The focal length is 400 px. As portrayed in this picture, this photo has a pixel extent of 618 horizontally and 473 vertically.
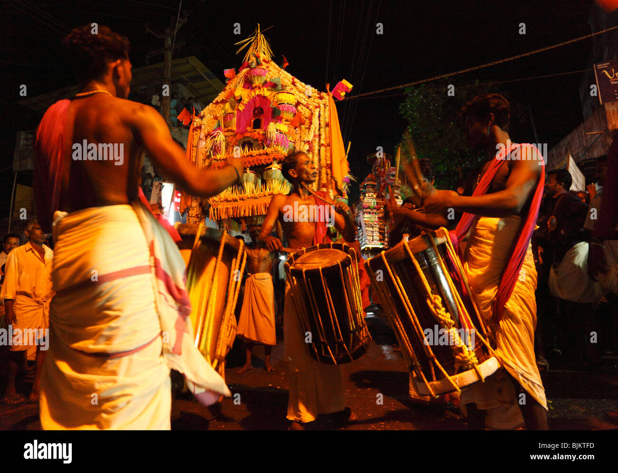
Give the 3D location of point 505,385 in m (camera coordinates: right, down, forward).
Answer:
(1.06, 0.81, 2.17)

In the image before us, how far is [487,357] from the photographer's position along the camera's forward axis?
2.12 meters

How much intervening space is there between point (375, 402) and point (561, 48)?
16.4 meters

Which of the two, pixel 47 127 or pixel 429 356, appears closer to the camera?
pixel 47 127

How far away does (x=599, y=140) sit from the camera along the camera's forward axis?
1191 centimetres

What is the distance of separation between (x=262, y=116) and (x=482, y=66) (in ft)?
18.5

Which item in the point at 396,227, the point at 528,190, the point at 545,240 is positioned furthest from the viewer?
the point at 545,240

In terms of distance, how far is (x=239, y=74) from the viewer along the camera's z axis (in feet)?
29.7

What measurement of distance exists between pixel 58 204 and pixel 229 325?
98 centimetres

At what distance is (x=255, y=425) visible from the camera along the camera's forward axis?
10.4 ft

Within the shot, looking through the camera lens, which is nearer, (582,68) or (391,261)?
(391,261)

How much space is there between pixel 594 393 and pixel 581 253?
6.63 feet

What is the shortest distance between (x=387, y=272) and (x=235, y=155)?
7306 mm

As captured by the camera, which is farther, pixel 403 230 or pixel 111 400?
pixel 403 230

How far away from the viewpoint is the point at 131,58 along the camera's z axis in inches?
665

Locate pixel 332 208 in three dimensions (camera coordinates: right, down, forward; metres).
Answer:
(0.22, -0.25, 3.67)

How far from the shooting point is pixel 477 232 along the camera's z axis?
243cm

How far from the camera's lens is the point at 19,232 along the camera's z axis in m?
18.1

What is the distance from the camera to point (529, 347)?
7.24 ft

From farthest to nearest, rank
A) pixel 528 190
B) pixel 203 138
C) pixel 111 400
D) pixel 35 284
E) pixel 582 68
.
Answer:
1. pixel 582 68
2. pixel 203 138
3. pixel 35 284
4. pixel 528 190
5. pixel 111 400

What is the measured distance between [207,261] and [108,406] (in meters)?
0.86

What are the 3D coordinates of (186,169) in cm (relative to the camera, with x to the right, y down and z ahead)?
(-48, -26, 158)

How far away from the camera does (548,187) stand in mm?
5711
